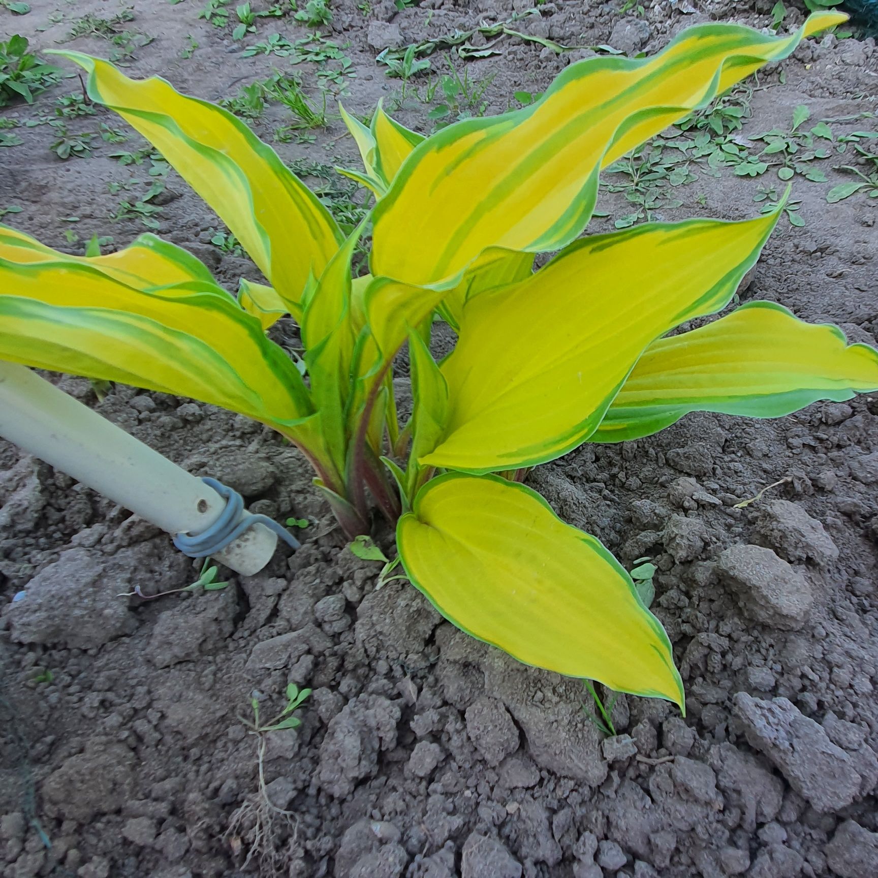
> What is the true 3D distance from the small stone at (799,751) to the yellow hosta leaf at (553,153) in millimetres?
233
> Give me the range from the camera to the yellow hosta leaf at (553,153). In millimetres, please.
289
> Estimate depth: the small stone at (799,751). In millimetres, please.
314
